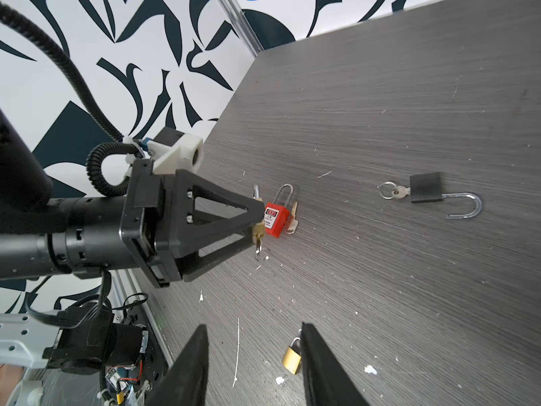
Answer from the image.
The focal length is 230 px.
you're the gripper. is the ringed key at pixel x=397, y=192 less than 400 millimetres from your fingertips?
Yes

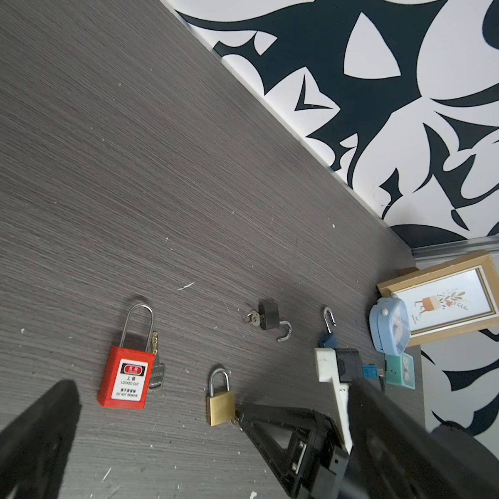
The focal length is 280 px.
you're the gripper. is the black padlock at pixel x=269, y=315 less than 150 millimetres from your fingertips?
No

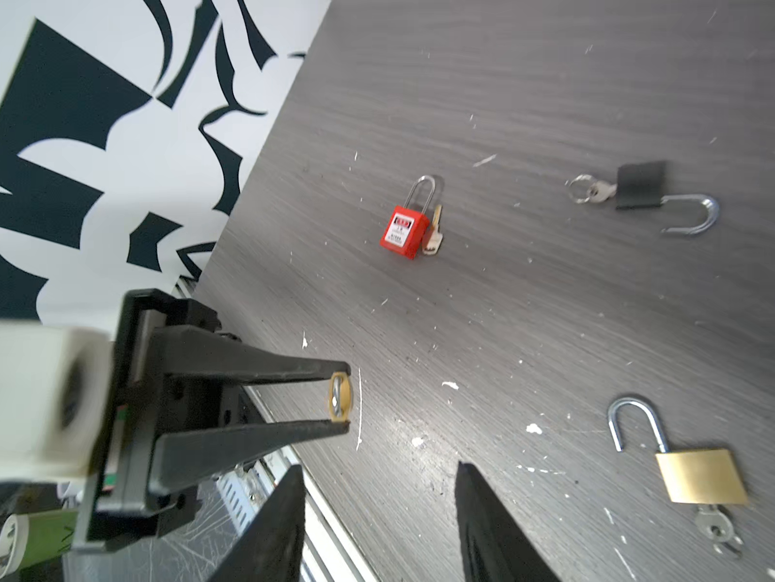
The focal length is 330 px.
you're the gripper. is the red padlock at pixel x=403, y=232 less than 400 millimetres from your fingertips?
Yes

